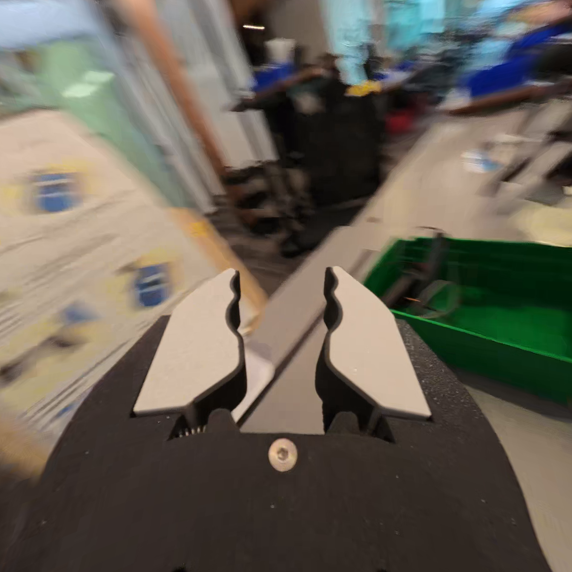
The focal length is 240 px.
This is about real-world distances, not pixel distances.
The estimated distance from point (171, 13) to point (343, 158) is 4.76 meters.
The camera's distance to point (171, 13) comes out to 3.81 meters.
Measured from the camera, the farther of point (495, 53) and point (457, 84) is point (457, 84).
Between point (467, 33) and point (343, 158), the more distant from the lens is point (467, 33).
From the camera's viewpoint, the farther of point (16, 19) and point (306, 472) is point (16, 19).
